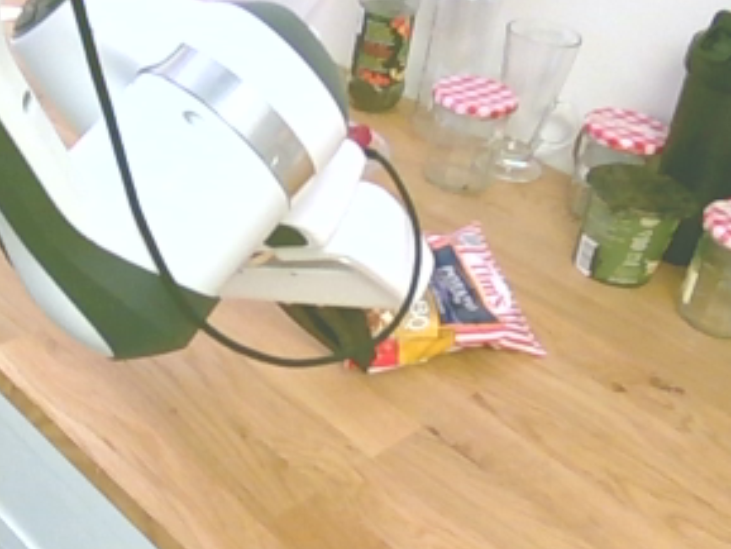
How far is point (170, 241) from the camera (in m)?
0.429
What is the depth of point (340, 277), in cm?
59.3
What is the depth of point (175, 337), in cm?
45.1
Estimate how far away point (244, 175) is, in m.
0.437
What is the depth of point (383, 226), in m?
0.561
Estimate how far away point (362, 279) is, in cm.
58.3
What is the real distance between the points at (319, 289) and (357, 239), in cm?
7.3
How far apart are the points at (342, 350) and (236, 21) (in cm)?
30.5
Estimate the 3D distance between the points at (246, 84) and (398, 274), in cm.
17.6
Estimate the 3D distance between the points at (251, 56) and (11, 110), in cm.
12.1
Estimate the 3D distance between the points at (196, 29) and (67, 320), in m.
0.144
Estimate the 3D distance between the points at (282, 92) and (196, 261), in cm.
8.4
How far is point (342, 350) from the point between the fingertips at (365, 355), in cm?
2.8
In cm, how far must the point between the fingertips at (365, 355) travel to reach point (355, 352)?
2.8
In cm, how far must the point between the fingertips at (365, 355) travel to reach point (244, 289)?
11.2
